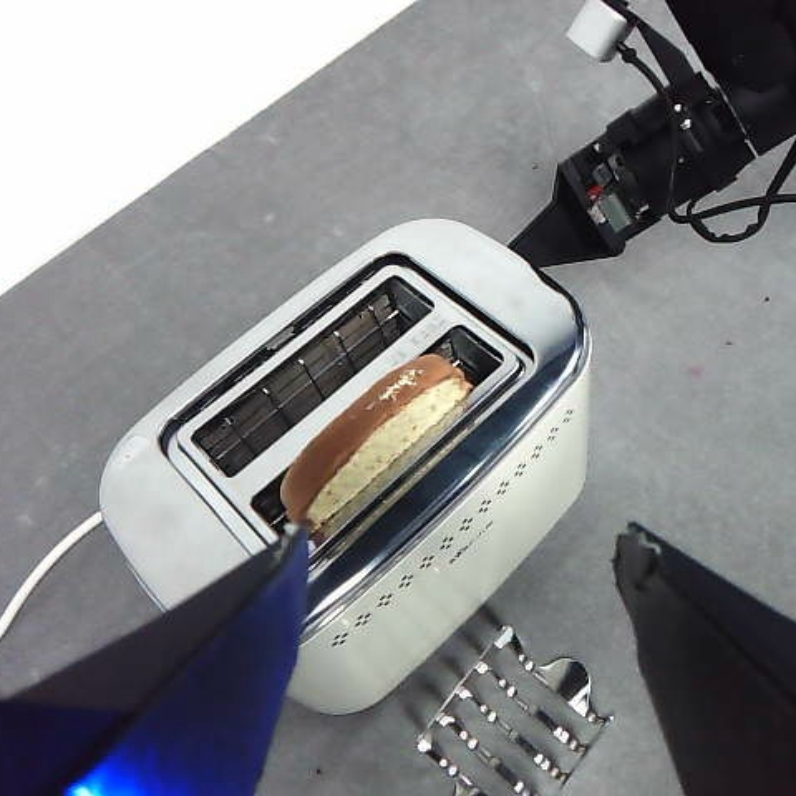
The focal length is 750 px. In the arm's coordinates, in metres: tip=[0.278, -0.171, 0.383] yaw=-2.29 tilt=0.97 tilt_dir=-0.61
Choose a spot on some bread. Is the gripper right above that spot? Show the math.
Bread: pixel (377, 435)
Where the gripper would land: below the picture
Offset right in the picture: about -0.060 m
Offset up in the picture: about 0.116 m
Picture right, in the arm's axes = (cos(yaw), sin(yaw)) = (cos(-2.29), sin(-2.29)) = (-0.659, -0.752)
Picture up, in the arm's axes = (-sin(yaw), cos(yaw)) = (0.752, -0.659)
Move = offset right * picture right + offset up * picture up = -0.060 * (-0.659, -0.752) + 0.116 * (0.752, -0.659) = (0.127, -0.031) m
New position = tip + move = (0.278, -0.171) + (0.127, -0.031) = (0.405, -0.202) m
Length of the move = sqrt(0.127^2 + (-0.031)^2) = 0.131 m
Lined up (within 0.02 m)? 0.131 >= 0.02, so no
